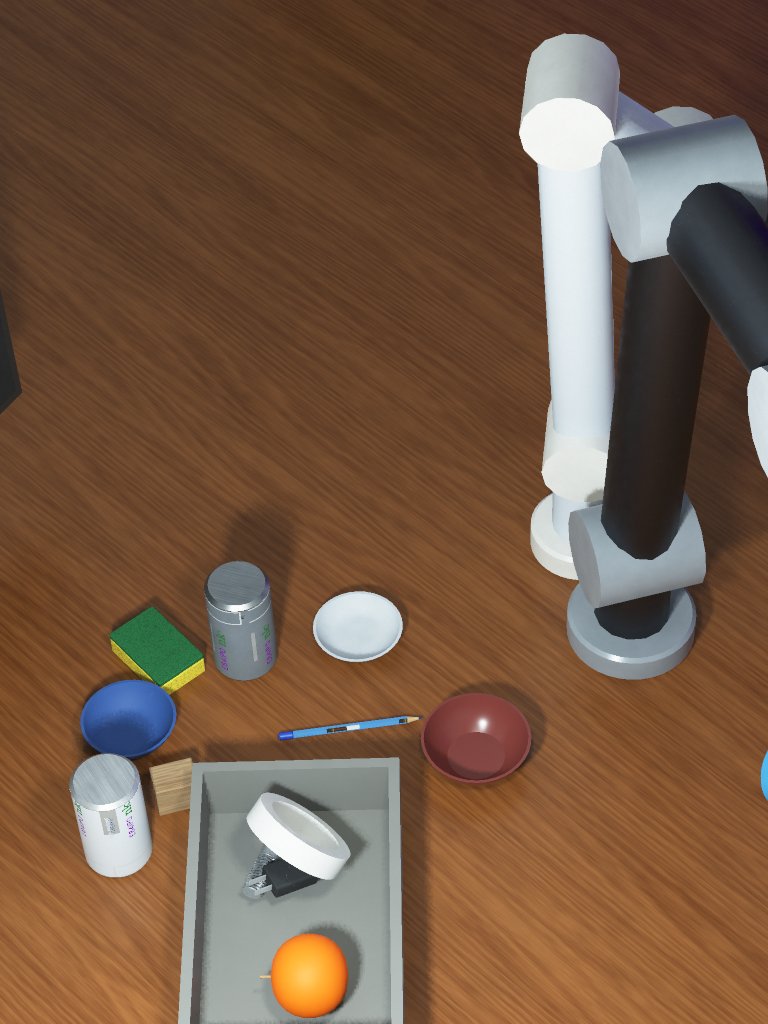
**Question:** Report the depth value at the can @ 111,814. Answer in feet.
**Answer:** Roughly 7.3ft

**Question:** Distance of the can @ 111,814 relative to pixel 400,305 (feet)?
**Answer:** Roughly 2.8ft

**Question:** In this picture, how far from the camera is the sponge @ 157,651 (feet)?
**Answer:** Roughly 8.0ft

